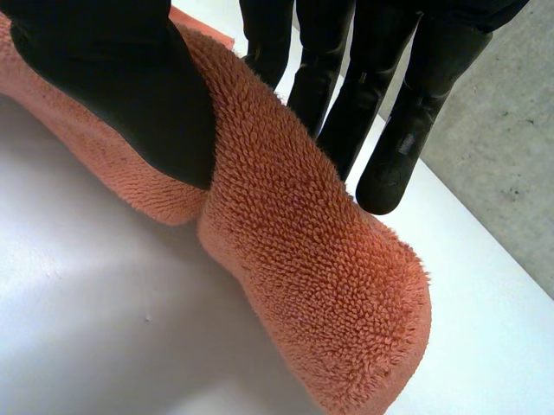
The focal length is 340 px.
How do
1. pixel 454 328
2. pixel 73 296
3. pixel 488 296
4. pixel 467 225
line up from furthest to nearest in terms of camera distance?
pixel 467 225, pixel 488 296, pixel 454 328, pixel 73 296

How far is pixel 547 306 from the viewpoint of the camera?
527mm

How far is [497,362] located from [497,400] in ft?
0.170

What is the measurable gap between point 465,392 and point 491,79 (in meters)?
0.521

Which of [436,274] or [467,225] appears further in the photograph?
[467,225]

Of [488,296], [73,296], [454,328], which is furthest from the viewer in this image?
[488,296]

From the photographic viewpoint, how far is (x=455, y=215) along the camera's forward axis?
56.9 centimetres

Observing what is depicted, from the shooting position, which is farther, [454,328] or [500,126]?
[500,126]

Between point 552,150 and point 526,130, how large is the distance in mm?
50

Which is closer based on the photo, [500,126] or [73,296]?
[73,296]

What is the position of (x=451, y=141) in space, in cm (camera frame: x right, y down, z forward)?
(33.2, -11.9, 63.5)

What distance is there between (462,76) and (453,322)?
0.464 metres

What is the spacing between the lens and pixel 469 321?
1.205 feet

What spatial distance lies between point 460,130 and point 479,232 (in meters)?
0.187

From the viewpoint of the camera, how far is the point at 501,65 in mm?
567

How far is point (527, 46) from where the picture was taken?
54.2 centimetres

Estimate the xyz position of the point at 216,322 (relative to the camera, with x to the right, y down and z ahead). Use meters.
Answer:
(-0.034, 0.070, 0.204)

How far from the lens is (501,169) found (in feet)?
1.928

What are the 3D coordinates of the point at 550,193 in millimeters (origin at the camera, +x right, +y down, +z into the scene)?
(448, -19, 548)

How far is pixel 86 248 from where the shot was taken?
19.3 centimetres

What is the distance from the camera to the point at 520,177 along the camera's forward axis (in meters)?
0.570

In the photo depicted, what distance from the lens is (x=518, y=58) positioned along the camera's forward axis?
55.1 centimetres

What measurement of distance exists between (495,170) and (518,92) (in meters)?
0.131
